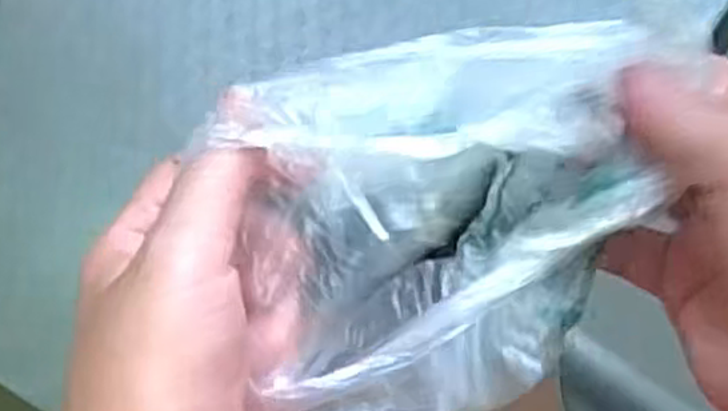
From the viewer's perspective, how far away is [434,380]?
278 mm

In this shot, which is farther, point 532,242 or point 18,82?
point 18,82

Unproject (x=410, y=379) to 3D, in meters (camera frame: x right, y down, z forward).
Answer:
(0.014, 0.052, 0.280)

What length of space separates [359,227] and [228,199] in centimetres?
4.0

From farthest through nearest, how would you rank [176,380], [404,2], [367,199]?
[404,2] → [367,199] → [176,380]

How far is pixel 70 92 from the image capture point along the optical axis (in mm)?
371

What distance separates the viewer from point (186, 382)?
0.228 metres

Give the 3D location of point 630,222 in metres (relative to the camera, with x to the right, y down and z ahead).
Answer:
(0.076, 0.005, 0.270)

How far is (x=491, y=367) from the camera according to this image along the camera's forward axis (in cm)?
28.0

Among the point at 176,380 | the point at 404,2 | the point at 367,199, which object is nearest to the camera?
the point at 176,380

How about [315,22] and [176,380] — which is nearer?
[176,380]

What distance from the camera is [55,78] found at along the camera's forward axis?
0.371 m

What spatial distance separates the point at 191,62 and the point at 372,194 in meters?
0.132

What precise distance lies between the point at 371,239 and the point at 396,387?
0.048 meters

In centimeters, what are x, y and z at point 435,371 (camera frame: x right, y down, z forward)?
(2.1, 4.9, 27.7)

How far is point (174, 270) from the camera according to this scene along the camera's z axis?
0.233 metres

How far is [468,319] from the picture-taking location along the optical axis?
0.276m

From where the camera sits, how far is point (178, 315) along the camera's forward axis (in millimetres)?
230

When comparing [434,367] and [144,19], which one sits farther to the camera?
[144,19]

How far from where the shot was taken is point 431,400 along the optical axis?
0.283 m

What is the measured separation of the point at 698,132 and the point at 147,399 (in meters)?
0.159

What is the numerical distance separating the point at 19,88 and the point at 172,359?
18.9cm

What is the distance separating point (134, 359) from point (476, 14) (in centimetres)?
20.1
